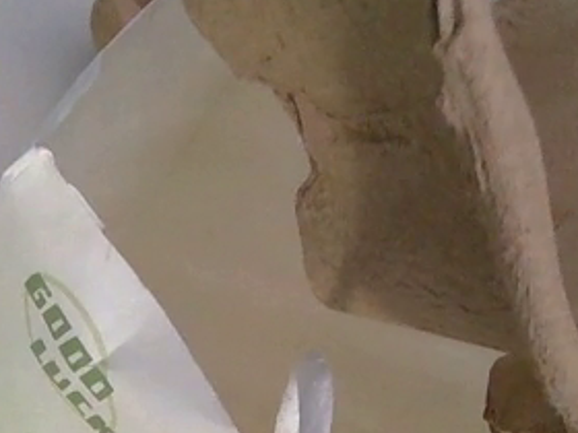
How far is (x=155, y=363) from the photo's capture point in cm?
14.9

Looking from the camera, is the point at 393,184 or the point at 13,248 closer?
the point at 393,184

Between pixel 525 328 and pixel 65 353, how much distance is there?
106 mm

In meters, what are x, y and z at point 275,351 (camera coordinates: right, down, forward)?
(-0.007, 0.074, 0.440)

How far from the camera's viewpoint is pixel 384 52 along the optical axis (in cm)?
8.7

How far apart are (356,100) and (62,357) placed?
97mm

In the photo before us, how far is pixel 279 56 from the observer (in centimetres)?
9.9

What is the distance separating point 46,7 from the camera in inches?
19.88

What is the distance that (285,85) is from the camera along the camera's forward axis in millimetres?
103

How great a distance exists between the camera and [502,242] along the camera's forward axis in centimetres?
8.0

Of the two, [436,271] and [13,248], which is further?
[13,248]

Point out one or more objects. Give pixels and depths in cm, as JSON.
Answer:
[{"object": "white paper bag", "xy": [87, 407], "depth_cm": 16.7}]

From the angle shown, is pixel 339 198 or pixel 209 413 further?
pixel 209 413

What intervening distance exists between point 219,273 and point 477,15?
0.37m

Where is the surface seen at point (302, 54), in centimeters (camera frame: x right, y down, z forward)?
(0.2, -1.8, 9.6)

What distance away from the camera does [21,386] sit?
0.19 meters

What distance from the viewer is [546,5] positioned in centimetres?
15.1
